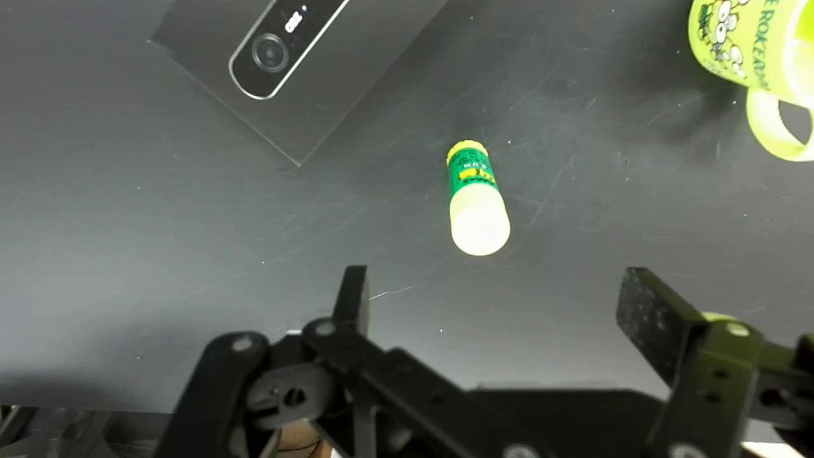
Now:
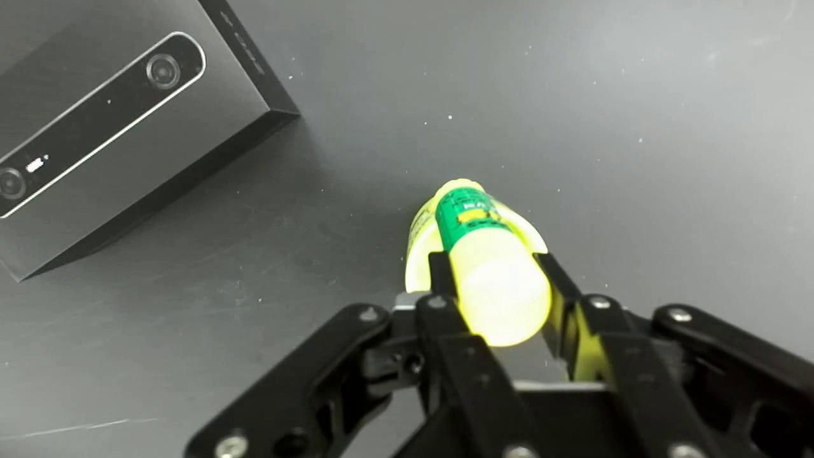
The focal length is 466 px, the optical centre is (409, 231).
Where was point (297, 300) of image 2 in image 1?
[551, 134]
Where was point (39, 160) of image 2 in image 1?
[297, 15]
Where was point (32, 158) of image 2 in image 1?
[288, 13]
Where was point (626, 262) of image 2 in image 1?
out of view
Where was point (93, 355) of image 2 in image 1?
[343, 239]
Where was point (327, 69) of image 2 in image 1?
out of view
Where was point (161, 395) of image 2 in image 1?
[417, 264]
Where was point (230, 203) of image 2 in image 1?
[463, 34]
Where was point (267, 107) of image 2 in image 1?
out of view
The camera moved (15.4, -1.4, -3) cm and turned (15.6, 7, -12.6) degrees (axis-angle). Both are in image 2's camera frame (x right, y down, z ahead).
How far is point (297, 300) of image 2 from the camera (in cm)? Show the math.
Same point in image 1: (551, 134)
Lens distortion: small
Without the rotation = (551, 134) rotated by (-15.6, -7, 12.6) degrees = (493, 288)
Parallax in x = 493 − 297 = 196 px
Pixels from centre = 493 − 409 = 84 px
Depth = (focal length × move right − pixels from centre × move ahead) ÷ parallax = (466 × 15.4 − 84 × (-3)) ÷ 196 = (7176.4 − (-252)) ÷ 196 = 7428.4 ÷ 196 = 37.9 cm
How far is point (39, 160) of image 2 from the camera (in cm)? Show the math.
Same point in image 1: (297, 15)
Lens distortion: small
Without the rotation = (297, 15) rotated by (-15.6, -7, 12.6) degrees = (282, 127)
Parallax in x = 282 − 39 = 243 px
Pixels from centre = 282 − 409 = -127 px
Depth = (focal length × move right − pixels from centre × move ahead) ÷ parallax = (466 × 15.4 − (-127) × (-3)) ÷ 243 = (7176.4 − 381) ÷ 243 = 6795.4 ÷ 243 = 28.0 cm
